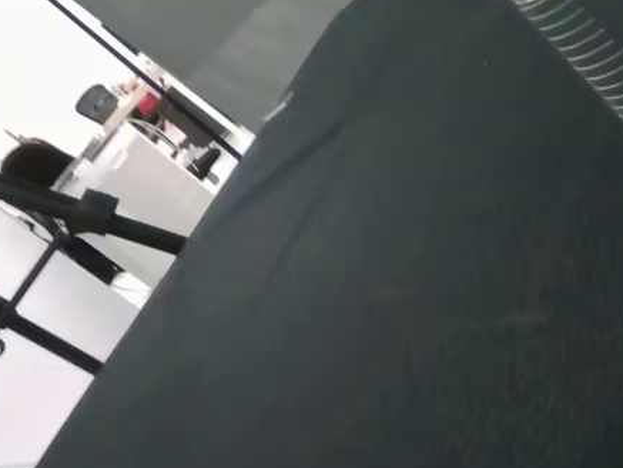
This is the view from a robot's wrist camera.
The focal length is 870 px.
**Question:** Depth estimate for pixel column 46, row 286, please. (in inches) A rough figure will do.
**Answer:** That's 105 inches.

**Question:** ok so pixel column 442, row 147 and pixel column 424, row 266, which one is further away from the camera in this shot
**Answer:** Pixel column 442, row 147 is the farther one.

**Question:** Give me the range from the camera to pixel column 166, row 423. (in inches) A rough figure will do.
**Answer:** It's about 18 inches away.

**Question:** Distance of pixel column 511, row 44 from camera < 6.8 inches? Answer yes or no.
**Answer:** No

**Question:** am i right that pixel column 7, row 129 is further from camera than pixel column 331, row 263
Answer yes or no.
**Answer:** Yes

**Question:** What's the as-the-crow-flies distance from pixel column 331, row 263 to pixel column 7, row 129 in inches? A rough figure will do.
**Answer:** About 280 inches apart.

